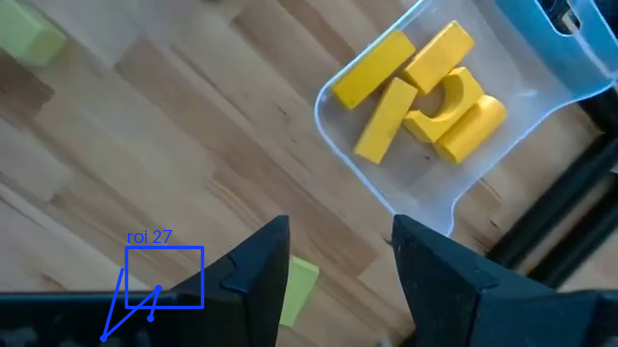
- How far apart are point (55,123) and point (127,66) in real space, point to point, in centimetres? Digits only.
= 7.7
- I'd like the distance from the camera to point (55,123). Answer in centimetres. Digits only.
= 25.9
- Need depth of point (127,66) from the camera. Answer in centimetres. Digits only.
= 25.9
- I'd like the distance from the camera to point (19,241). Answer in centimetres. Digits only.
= 26.9
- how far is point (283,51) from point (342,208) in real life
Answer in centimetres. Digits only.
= 15.4
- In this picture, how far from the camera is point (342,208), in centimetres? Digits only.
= 30.4
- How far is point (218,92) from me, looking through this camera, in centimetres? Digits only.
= 27.3
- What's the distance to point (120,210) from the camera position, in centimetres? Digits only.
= 27.7
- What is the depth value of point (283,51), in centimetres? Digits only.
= 27.4
